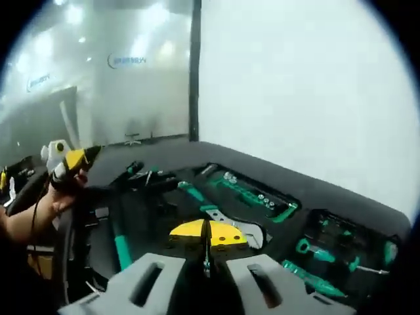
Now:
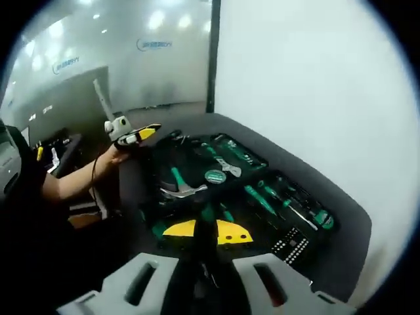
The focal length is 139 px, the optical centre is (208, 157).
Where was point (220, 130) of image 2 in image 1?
[207, 158]
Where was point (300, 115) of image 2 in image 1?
[315, 122]
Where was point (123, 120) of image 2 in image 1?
[60, 144]
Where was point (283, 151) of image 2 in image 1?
[302, 177]
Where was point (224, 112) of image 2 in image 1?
[211, 139]
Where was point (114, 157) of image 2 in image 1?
[54, 200]
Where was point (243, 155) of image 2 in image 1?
[254, 195]
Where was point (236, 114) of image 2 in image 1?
[227, 139]
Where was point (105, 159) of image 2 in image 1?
[47, 202]
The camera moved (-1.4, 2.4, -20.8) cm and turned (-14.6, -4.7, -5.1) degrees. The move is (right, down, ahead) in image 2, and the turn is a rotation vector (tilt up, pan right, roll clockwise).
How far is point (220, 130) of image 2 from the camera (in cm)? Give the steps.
Match in image 1: (207, 158)
Lens distortion: small
With the camera's turn undone = (207, 158) rotated by (14.6, 4.7, 5.1) degrees = (220, 122)
Disparity in y = 122 - 130 = -8 px, too small to triangulate
Depth by eye ≈ 69.2 cm
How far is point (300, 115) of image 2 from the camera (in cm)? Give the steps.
Match in image 1: (315, 122)
Lens distortion: too large to triangulate
Depth by eye ≈ 48.2 cm
